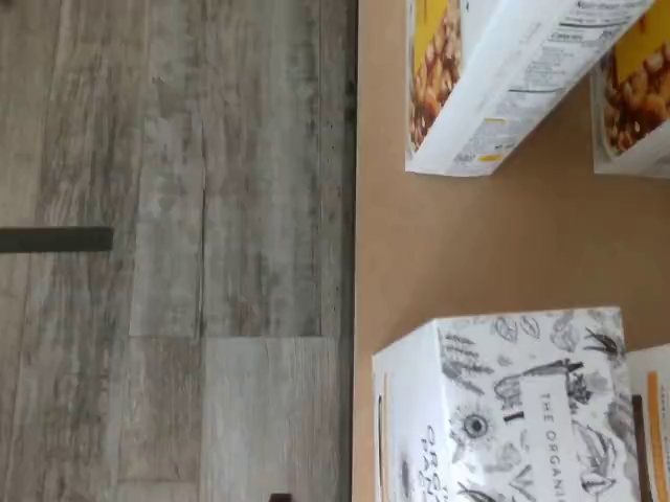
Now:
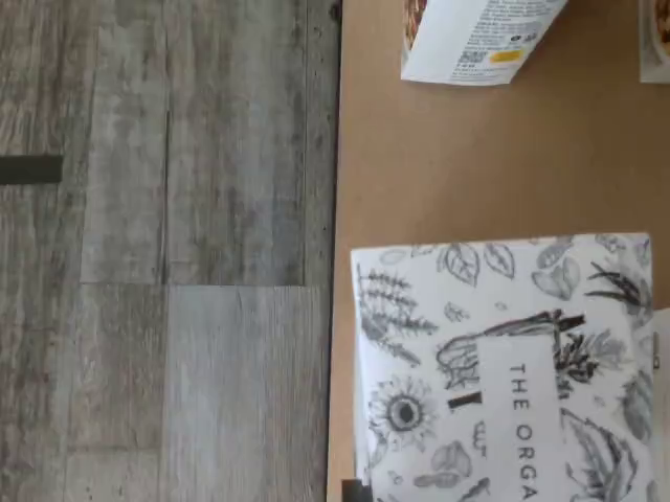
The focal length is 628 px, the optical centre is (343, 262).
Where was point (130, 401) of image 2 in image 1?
[172, 438]
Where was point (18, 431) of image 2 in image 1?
[74, 466]
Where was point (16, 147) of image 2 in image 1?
[72, 220]
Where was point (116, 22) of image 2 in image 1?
[159, 114]
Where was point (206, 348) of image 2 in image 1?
[238, 392]
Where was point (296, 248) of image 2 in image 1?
[314, 304]
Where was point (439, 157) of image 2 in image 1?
[437, 232]
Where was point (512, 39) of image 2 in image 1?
[496, 147]
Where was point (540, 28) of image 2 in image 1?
[516, 140]
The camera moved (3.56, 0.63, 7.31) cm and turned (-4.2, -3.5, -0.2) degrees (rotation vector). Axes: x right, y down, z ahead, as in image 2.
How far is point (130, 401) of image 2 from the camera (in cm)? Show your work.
In image 1: (172, 438)
Lens distortion: small
Corrected for the turn = (172, 438) rotated by (4.2, 3.5, 0.2) degrees = (215, 387)
Disparity in x = 215 - 130 = 85 px
Pixels from centre = 215 - 343 = -128 px
Depth = (focal length * move right - pixels from centre * move ahead) / disparity = (628 * 3.56 - (-128) * 7.31) / 85 = (2235.68 - (-935.68)) / 85 = 3171.36 / 85 = 37.3 cm
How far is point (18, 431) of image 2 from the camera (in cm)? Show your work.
In image 1: (74, 466)
Lens distortion: small
Corrected for the turn = (74, 466) rotated by (4.2, 3.5, 0.2) degrees = (123, 411)
Disparity in x = 123 - 18 = 105 px
Pixels from centre = 123 - 343 = -220 px
Depth = (focal length * move right - pixels from centre * move ahead) / disparity = (628 * 3.56 - (-220) * 7.31) / 105 = (2235.68 - (-1608.2)) / 105 = 3843.88 / 105 = 36.6 cm
